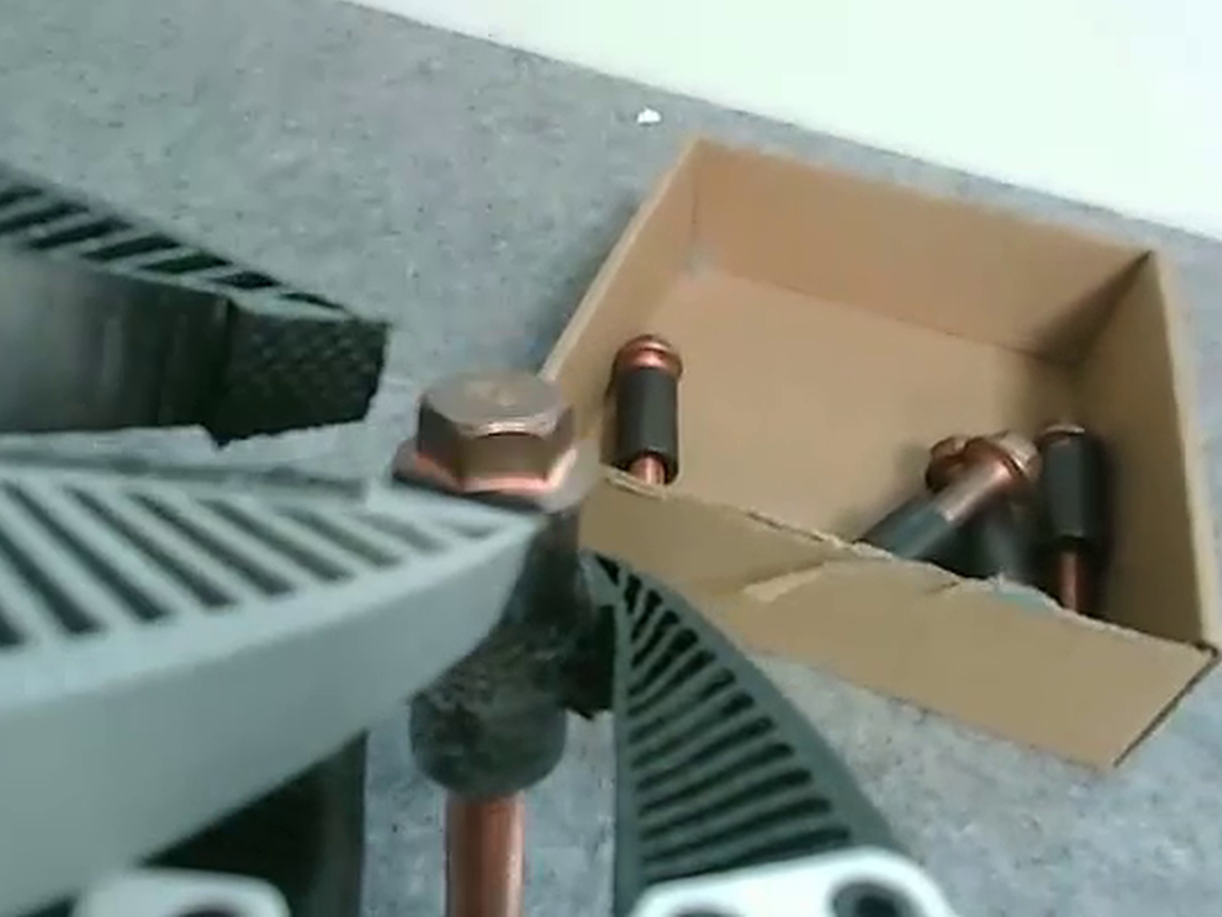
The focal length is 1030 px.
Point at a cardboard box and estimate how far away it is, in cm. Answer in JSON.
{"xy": [854, 319], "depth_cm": 36.1}
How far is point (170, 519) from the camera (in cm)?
7.3
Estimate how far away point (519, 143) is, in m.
0.447
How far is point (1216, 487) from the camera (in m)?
0.312
